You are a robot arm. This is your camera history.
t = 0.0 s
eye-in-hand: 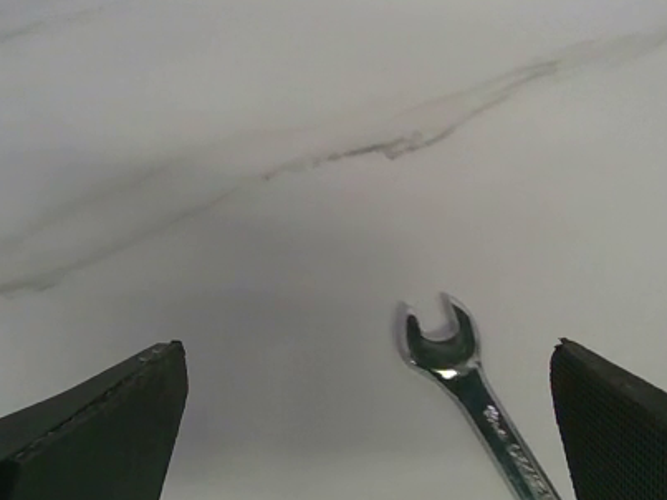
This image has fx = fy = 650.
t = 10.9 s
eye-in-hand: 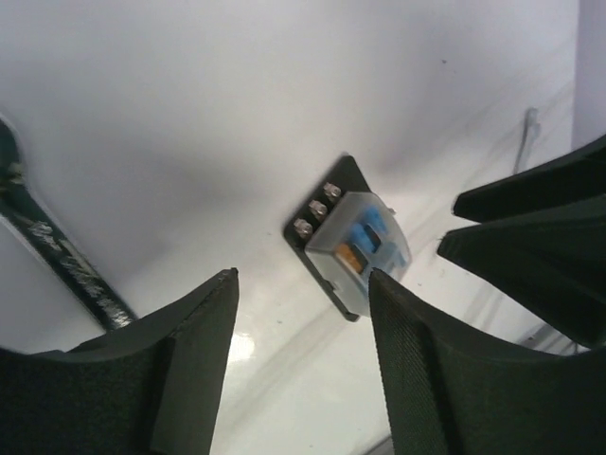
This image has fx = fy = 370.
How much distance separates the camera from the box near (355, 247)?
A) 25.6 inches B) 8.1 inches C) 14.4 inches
B)
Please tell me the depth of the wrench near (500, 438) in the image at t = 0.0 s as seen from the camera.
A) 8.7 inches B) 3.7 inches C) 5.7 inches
A)
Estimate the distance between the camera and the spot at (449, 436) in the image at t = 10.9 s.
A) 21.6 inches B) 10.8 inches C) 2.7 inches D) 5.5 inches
C)
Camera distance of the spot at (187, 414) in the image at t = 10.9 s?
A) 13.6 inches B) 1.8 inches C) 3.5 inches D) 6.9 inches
C)
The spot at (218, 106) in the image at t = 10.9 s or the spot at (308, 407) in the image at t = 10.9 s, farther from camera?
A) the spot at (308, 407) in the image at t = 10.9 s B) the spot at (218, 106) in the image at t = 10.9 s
A)
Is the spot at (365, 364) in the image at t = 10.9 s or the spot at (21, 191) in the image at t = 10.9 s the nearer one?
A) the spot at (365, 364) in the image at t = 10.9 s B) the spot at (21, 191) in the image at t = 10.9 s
B)
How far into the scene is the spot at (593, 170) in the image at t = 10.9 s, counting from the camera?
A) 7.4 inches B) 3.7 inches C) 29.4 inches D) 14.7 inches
A)
